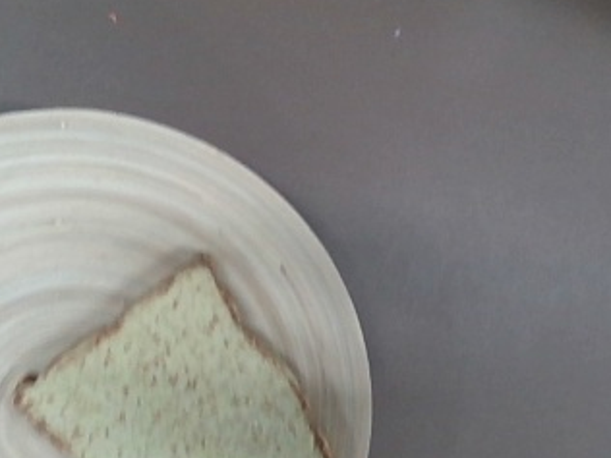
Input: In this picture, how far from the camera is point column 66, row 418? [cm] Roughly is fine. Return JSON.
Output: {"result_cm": 35}
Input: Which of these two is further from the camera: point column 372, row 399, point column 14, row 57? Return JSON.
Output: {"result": "point column 372, row 399"}
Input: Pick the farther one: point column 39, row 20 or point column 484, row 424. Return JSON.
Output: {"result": "point column 484, row 424"}
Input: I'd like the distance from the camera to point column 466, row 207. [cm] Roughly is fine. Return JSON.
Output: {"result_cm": 45}
